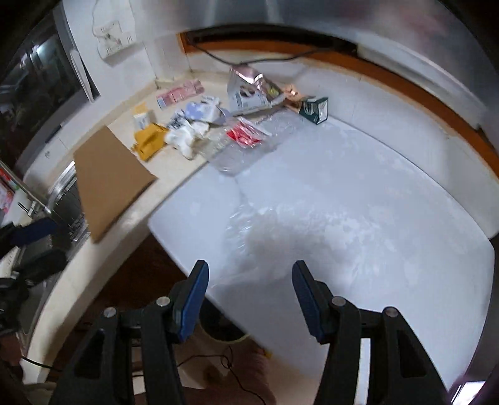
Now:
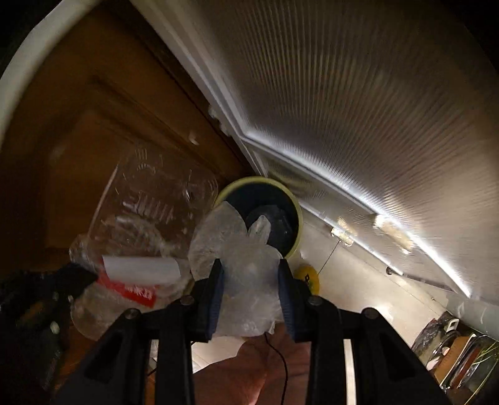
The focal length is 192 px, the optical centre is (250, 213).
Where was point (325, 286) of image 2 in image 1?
[273, 359]
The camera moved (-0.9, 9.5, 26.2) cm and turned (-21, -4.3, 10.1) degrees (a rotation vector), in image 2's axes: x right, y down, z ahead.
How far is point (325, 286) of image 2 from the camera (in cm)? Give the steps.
Match in image 1: (273, 359)
Lens distortion: too large to triangulate
Depth ≈ 60.9 cm
